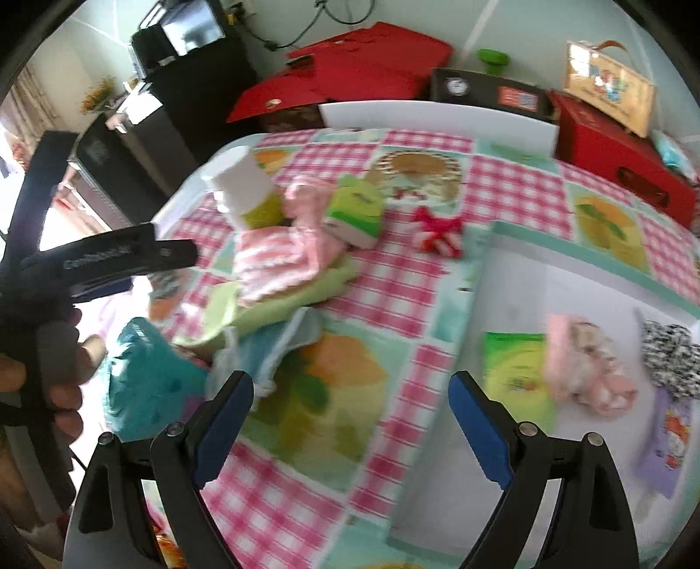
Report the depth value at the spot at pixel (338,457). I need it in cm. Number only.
15.5
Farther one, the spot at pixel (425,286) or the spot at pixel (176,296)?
spot at pixel (176,296)
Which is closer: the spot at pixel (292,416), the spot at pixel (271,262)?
spot at pixel (292,416)
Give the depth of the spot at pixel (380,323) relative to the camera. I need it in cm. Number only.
19.6
